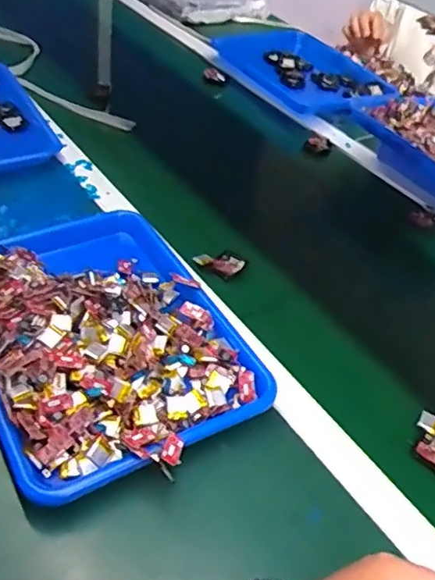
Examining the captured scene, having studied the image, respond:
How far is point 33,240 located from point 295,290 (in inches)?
12.13

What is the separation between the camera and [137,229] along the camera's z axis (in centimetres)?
72.3

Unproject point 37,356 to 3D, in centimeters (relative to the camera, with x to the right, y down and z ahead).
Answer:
(-16.2, 6.0, 51.8)

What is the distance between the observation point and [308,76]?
1.087m

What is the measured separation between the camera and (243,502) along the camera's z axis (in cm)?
52.6

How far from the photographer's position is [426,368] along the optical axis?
0.740 meters

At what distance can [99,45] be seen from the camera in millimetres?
1469

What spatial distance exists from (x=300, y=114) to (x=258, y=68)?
18.6 centimetres

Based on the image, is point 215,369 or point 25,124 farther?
point 25,124

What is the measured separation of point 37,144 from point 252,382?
1.686 feet

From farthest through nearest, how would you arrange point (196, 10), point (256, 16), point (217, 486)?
point (256, 16)
point (196, 10)
point (217, 486)

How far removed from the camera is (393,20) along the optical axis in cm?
128.6

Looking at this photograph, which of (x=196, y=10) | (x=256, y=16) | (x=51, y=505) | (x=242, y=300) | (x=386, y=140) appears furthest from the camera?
(x=256, y=16)

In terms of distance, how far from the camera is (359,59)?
3.729 feet

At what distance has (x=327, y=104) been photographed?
1024mm

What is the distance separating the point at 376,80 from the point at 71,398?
0.869 meters

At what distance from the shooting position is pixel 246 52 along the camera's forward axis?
1188 mm

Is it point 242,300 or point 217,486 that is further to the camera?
point 242,300

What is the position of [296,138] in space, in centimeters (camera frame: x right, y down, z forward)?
(13.5, -26.0, 101.7)

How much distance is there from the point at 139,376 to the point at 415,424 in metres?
0.270

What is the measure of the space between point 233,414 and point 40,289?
23.0 cm

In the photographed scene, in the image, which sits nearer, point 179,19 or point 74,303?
point 74,303

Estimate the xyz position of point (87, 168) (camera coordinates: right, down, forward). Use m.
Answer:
(-0.185, -0.173, 0.828)
